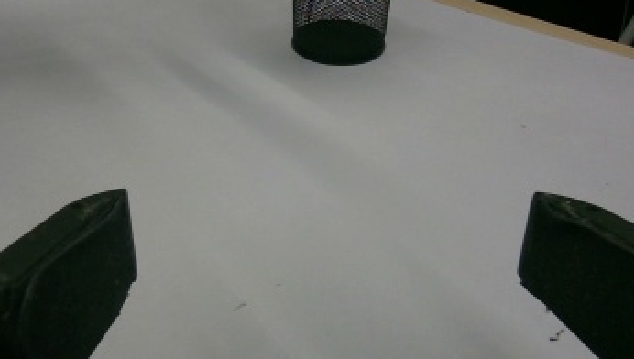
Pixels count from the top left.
For pixel (382, 57) and pixel (147, 204), whose distance to the camera is larger?
Answer: Pixel (382, 57).
Which is farther away in this picture, pixel (358, 163) or pixel (303, 303)?
Answer: Pixel (358, 163).
Report the depth difference of pixel (480, 50) with respect to pixel (321, 286).
Answer: Approximately 0.179 m.
quick q: pixel (110, 292) under 0.054 m from the cam? Reply YES or NO.
Answer: NO.
Give me the direct distance from pixel (382, 57) to pixel (147, 204).
Answer: Approximately 0.231 m.
